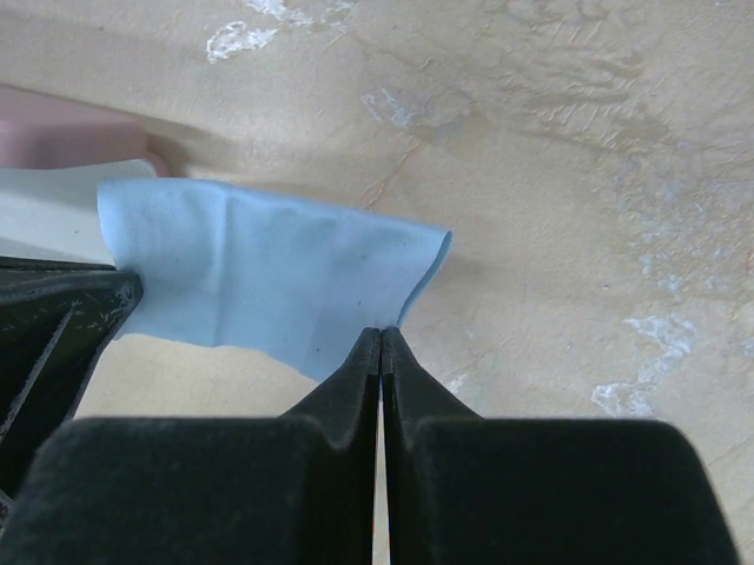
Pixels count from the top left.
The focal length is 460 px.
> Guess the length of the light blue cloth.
approximately 11.2 centimetres
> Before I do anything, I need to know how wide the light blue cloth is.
approximately 6.1 centimetres
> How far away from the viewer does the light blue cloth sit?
approximately 17.1 centimetres
